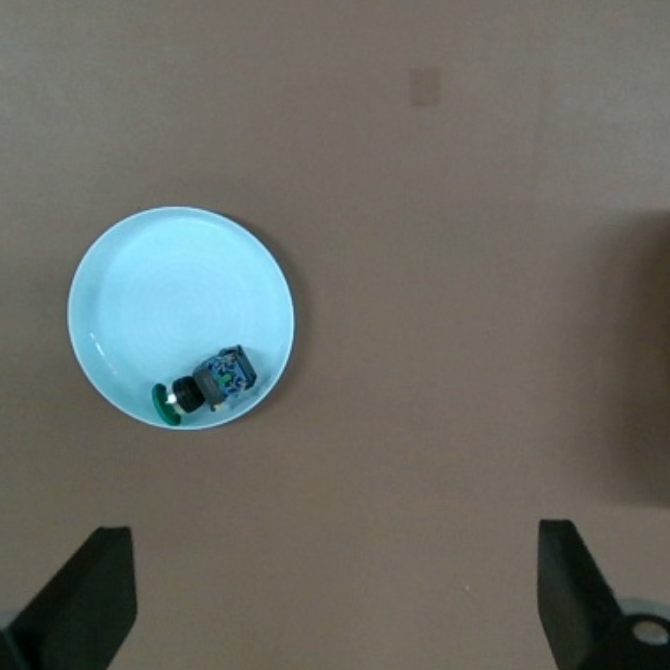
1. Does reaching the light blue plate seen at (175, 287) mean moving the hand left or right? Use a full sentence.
With the gripper as reference, the light blue plate seen at (175, 287) sits to the left.
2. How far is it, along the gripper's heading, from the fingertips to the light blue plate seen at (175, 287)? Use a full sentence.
The forward distance from the fingertips along the gripper's axis to the light blue plate seen at (175, 287) is 406 millimetres.
